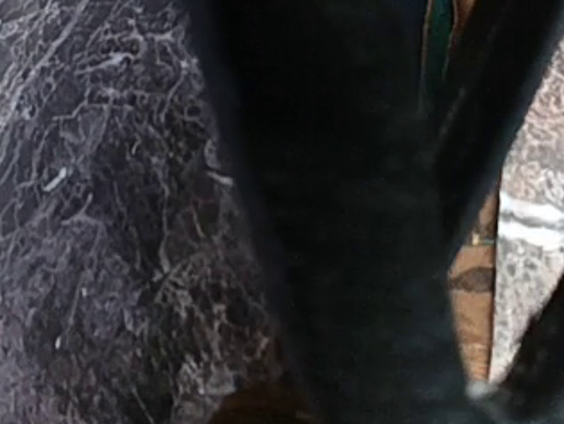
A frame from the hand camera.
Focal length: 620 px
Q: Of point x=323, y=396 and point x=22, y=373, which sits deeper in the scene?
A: Point x=22, y=373 is more distant.
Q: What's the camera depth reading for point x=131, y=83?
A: I'd say 135 millimeters.
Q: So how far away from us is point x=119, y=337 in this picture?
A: The camera is 116 millimeters from point x=119, y=337.
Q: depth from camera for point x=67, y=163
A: Depth: 130 millimeters.
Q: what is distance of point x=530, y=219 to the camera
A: It's about 115 millimeters away.
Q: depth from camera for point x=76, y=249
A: The camera is 123 millimeters from point x=76, y=249.
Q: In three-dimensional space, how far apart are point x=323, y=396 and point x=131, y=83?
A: It comes to 109 millimeters.
